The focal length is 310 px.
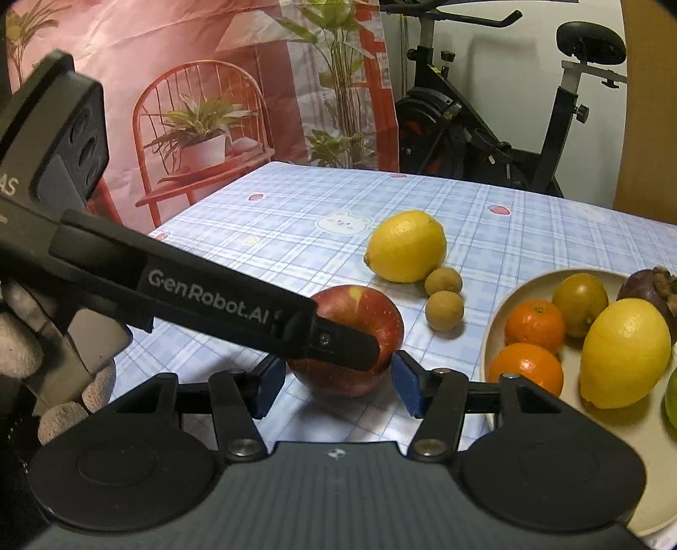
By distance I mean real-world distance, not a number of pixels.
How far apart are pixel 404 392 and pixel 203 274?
0.277 ft

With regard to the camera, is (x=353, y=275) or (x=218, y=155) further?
(x=218, y=155)

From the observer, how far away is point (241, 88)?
0.774 m

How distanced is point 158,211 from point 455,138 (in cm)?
101.9

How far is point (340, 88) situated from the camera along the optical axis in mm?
923

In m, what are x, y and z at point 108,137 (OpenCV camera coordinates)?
(-0.620, -0.392, 0.637)

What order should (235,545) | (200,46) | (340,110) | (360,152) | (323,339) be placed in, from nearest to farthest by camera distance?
1. (235,545)
2. (323,339)
3. (200,46)
4. (340,110)
5. (360,152)

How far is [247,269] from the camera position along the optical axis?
1.006 feet

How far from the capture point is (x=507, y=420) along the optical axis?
0.062 metres

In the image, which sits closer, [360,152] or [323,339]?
[323,339]

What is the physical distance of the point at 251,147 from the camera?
2.899 feet

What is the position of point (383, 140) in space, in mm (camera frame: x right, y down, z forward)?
(174, -523, 1096)

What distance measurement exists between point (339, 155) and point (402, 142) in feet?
1.107

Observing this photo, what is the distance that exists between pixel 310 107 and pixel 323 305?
0.957 m

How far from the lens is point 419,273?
0.228 meters

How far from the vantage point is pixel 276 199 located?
17.67 inches

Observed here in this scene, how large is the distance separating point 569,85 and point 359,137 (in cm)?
73.5

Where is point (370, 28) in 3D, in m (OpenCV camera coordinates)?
(0.120, -0.880, 0.846)

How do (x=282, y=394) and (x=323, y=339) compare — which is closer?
(x=323, y=339)

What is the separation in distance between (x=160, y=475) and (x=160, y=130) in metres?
0.932

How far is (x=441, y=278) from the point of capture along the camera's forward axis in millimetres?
217

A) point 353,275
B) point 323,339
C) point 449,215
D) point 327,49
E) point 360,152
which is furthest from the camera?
point 360,152

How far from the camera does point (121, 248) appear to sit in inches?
2.60
